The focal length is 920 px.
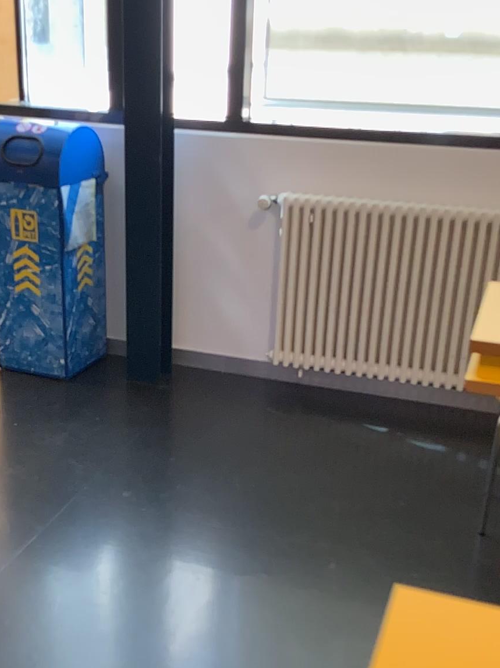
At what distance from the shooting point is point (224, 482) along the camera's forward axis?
3240mm

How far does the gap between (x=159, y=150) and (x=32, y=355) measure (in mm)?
1059

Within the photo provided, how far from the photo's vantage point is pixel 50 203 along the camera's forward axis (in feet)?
12.8

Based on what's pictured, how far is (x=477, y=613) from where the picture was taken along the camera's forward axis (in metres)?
1.07

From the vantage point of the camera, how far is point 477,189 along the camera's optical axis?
3667 mm

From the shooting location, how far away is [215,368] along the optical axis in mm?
4222

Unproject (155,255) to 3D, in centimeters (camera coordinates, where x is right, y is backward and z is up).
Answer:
(-40, -385, 33)

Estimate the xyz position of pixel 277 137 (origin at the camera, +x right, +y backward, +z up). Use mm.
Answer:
(110, -3877, 812)

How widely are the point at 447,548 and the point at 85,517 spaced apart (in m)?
1.16

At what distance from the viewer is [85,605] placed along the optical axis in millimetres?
2526

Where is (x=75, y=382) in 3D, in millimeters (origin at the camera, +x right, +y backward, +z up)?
(-767, -4033, -211)

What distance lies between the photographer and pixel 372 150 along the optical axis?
3.77 m

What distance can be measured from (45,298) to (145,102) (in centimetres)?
94

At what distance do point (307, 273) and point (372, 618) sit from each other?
176cm

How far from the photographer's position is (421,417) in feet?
12.5

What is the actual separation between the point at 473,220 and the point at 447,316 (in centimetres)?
41

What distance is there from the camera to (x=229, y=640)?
241 centimetres
